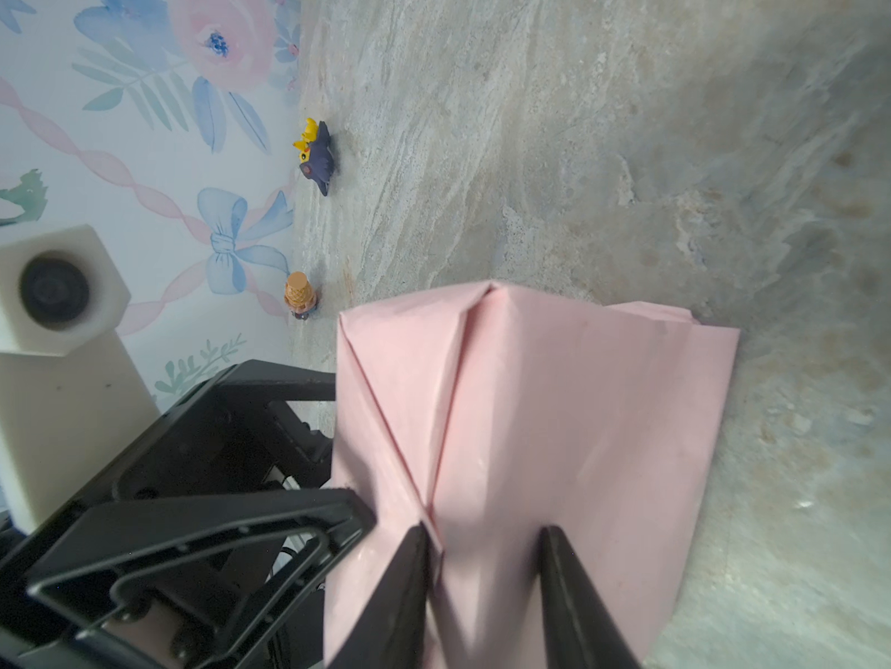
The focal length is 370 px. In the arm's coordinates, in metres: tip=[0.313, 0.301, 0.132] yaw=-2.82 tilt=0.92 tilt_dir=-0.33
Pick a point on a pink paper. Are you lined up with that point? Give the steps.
Pink paper: pixel (529, 410)
Spot straight below the gripper: (479, 548)
Offset right in the image ~ 0.015 m
Offset up in the image ~ 0.034 m
Image right, in the arm's axes = (cos(yaw), sin(yaw)) = (cos(-2.82), sin(-2.82)) = (-0.949, -0.316)
Image up, in the arm's axes = (-sin(yaw), cos(yaw)) = (0.316, -0.949)
Move = offset right * image right + offset up * image up = 0.015 * (-0.949, -0.316) + 0.034 * (0.316, -0.949) = (-0.003, -0.037) m
New position = tip + move = (0.313, 0.301) + (-0.003, -0.037) = (0.310, 0.264) m
Length of the move = sqrt((-0.003)**2 + (-0.037)**2) = 0.037 m
Lined up (within 0.02 m)? 0.037 >= 0.02, so no
